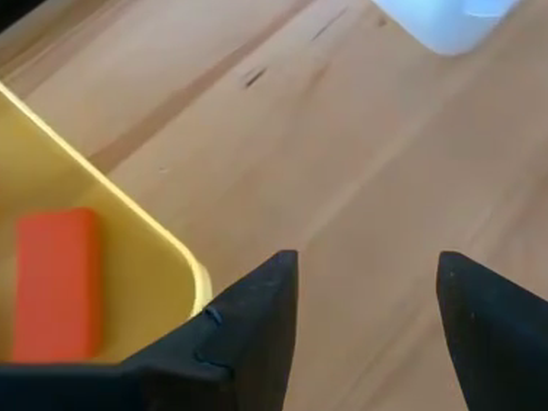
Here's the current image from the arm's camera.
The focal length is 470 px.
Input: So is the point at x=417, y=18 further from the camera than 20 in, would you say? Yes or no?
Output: no
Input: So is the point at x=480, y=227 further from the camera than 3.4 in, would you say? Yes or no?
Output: yes
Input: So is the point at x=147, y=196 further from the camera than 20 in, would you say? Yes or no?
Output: no
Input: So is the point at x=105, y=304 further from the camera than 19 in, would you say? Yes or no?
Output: no
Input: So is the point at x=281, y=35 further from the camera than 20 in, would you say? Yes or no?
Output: no
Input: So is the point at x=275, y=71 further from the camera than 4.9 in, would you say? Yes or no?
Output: yes
